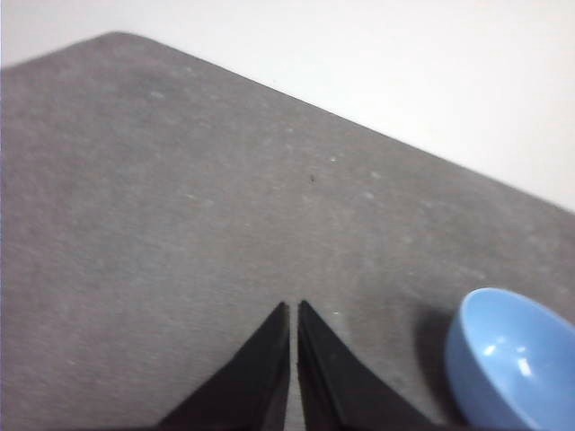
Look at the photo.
Seen from the camera, the surface at (544, 188) lies further off than the surface at (265, 116) by about nineteen centimetres.
Comparing the surface at (155, 379) with the surface at (305, 86), the object at greater depth is the surface at (305, 86).
In this image, the depth of the surface at (455, 67) is roughly sixty-seven centimetres.
